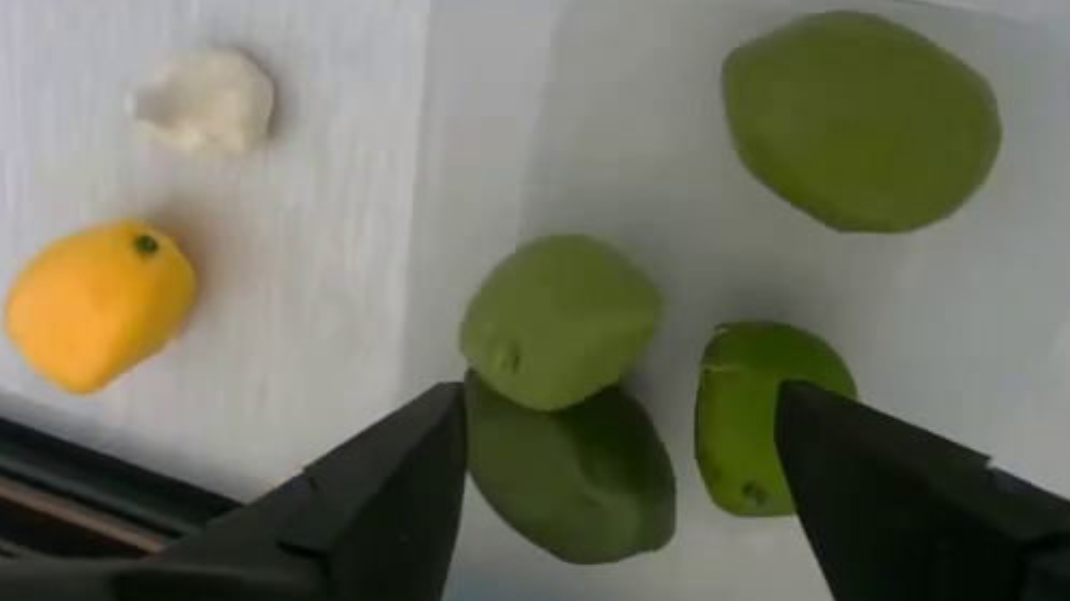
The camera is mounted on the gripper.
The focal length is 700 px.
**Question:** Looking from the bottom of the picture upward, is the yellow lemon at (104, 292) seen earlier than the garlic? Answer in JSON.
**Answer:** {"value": "yes"}

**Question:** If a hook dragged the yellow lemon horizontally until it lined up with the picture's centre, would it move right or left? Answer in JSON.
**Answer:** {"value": "right"}

